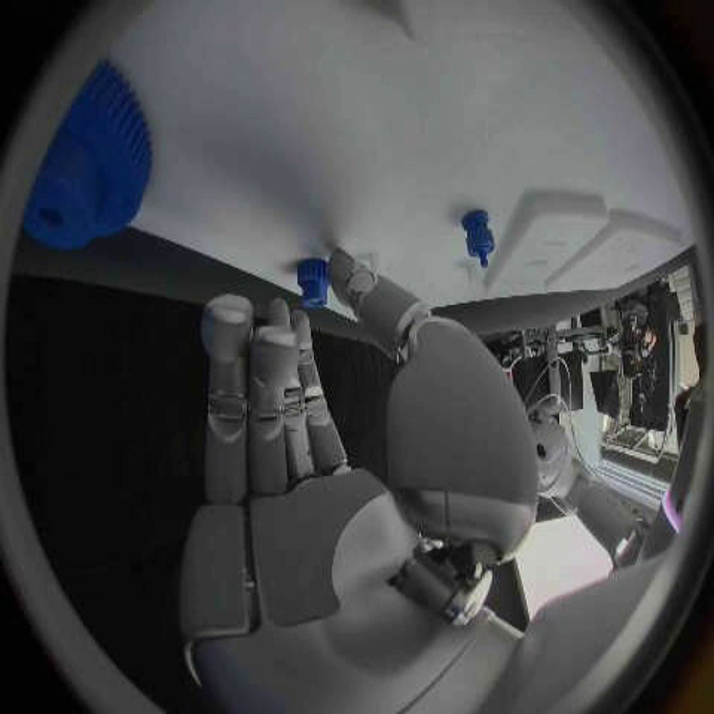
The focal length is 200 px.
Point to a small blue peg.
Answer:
(313, 281)

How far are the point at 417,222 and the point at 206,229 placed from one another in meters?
0.10

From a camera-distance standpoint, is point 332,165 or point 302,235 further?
point 302,235

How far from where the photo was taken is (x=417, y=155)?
0.179 feet

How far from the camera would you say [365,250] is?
116 millimetres

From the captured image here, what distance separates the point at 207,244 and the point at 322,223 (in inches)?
2.45

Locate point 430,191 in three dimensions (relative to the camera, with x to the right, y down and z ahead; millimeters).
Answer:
(34, -56, 70)

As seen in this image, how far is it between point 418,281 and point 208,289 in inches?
7.32

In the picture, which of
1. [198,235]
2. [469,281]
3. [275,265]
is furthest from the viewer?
[469,281]

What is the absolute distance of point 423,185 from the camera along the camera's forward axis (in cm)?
6.7

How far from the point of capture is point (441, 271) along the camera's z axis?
0.474ft

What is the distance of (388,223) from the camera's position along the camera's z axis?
0.09 m

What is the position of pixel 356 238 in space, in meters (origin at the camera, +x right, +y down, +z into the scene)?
(0.003, -0.052, 0.103)

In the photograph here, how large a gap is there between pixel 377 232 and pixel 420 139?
0.05 m

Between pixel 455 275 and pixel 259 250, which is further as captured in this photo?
pixel 455 275

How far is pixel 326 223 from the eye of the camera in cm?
8.9

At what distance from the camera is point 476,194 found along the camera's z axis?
68 mm

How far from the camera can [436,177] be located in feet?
0.21
